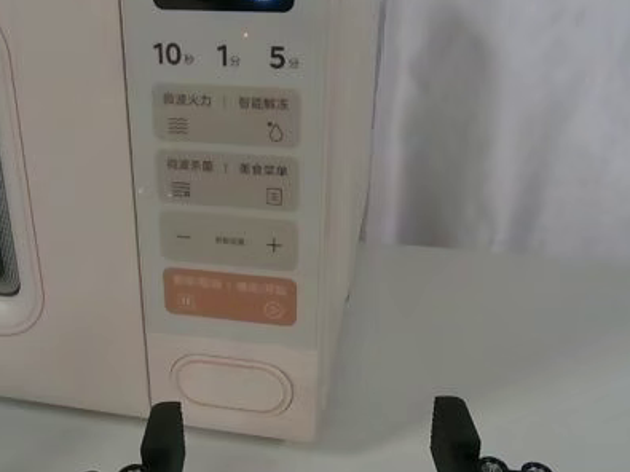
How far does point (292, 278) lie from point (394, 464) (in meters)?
0.114

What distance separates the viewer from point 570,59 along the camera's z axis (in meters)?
0.541

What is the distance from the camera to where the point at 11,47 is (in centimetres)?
23.9

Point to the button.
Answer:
(233, 389)

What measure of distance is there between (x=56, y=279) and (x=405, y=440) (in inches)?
7.45

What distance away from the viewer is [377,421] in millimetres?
337

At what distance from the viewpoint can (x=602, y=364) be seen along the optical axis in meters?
0.395

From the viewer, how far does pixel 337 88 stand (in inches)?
9.34

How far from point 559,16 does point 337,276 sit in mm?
351

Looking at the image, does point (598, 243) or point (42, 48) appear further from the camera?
point (598, 243)

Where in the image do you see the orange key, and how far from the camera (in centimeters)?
(228, 297), 27.2 centimeters

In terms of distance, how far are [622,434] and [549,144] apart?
302 mm

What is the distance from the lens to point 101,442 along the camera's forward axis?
1.017ft

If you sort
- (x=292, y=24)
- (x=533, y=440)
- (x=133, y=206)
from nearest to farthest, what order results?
(x=292, y=24)
(x=133, y=206)
(x=533, y=440)

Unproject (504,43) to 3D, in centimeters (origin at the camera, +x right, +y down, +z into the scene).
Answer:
(16.3, -16.6, 54.2)

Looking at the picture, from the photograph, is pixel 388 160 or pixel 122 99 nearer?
pixel 122 99

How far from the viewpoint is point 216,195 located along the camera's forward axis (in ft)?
0.831

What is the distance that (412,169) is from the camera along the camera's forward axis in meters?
0.600

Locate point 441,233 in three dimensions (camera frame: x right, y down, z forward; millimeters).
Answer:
(121, -3, 619)
